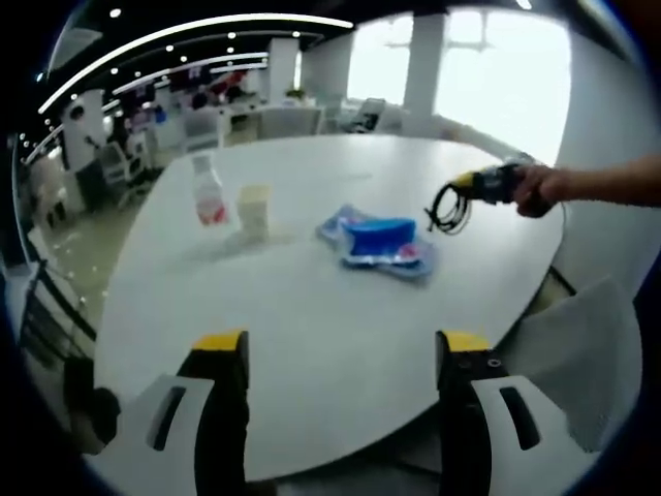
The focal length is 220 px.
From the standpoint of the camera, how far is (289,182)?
1.930 feet

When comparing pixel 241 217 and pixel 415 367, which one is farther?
pixel 241 217

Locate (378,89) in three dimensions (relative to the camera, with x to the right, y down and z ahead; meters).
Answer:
(0.723, -2.794, 3.257)

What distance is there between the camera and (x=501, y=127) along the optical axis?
163.3cm

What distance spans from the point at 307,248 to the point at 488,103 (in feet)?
8.725

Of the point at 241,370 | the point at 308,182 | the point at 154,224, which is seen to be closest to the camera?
the point at 241,370

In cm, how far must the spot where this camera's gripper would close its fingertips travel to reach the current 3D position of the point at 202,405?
8.8

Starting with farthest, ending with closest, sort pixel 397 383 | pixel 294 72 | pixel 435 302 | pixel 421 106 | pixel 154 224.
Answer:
pixel 294 72 → pixel 421 106 → pixel 154 224 → pixel 435 302 → pixel 397 383

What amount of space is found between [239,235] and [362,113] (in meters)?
3.023

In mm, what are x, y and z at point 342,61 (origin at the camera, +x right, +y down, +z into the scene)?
(77, -4025, 3659)

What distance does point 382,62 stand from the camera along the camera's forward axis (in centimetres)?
289.5

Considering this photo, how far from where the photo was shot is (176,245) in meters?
0.350

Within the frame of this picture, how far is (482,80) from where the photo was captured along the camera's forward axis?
1.569 m

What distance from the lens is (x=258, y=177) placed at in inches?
23.82

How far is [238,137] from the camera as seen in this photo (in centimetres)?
323.8

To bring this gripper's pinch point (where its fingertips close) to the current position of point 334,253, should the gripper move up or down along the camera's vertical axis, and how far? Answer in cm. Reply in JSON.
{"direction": "up", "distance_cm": 3.1}

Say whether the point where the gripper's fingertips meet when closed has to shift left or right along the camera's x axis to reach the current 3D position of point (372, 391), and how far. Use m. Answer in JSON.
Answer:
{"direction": "right", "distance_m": 0.040}

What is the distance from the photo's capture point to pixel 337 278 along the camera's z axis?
0.333 metres

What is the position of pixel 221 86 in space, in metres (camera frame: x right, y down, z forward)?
(-2.808, -3.734, 3.691)

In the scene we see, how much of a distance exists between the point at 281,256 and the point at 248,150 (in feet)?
2.298

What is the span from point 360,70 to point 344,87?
62.8 centimetres

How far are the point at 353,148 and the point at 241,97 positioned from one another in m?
4.993

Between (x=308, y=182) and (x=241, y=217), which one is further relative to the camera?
(x=308, y=182)

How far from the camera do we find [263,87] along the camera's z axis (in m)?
4.167

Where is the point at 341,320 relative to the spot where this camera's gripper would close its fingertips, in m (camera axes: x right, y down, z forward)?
(0.006, 0.052, 0.151)

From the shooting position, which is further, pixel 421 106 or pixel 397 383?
pixel 421 106

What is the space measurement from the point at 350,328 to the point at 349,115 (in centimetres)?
322.3
